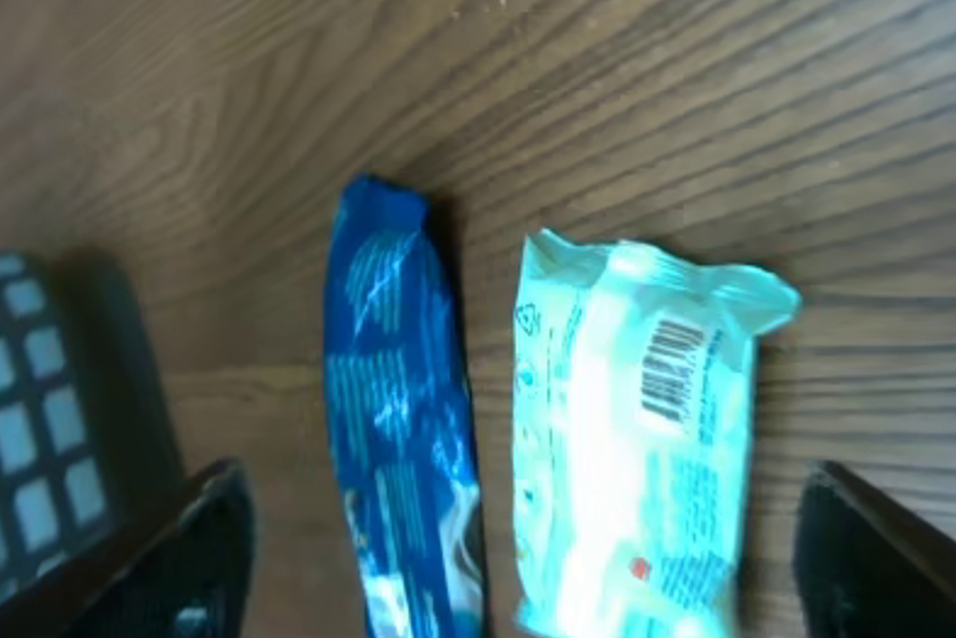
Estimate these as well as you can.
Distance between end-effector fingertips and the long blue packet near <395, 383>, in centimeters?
17cm.
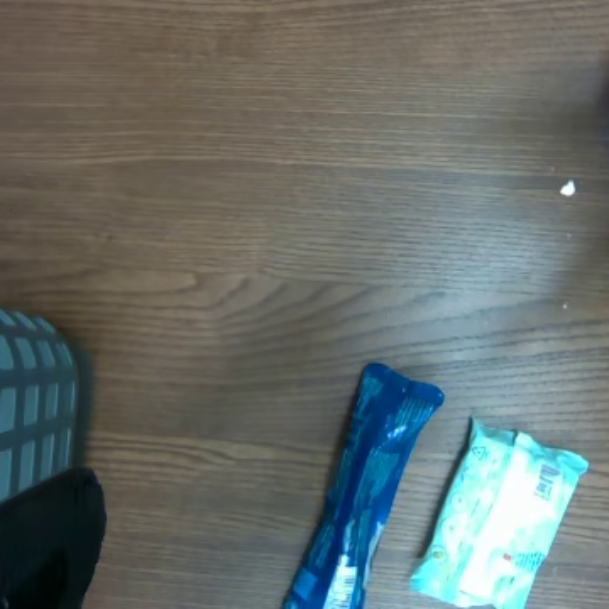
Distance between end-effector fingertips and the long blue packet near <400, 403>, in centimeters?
28cm.
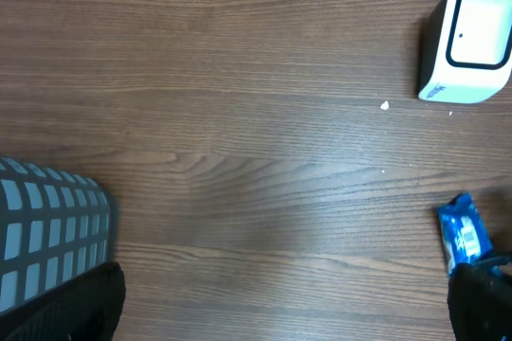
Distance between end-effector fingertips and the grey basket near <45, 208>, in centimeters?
26cm.
